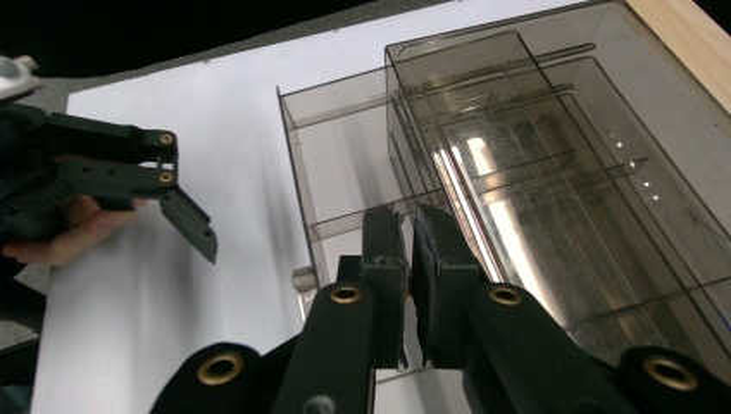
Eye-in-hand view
In this picture, how far from the camera is the point at (273,333) in inches? Return JSON.
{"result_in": 9.5}
Which of the point at (200,338) or the point at (309,88) is the shorter distance from the camera? Return JSON.
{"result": "point at (309,88)"}
the point at (164,261) or the point at (297,166) nearer to camera
Return JSON.
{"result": "point at (297,166)"}
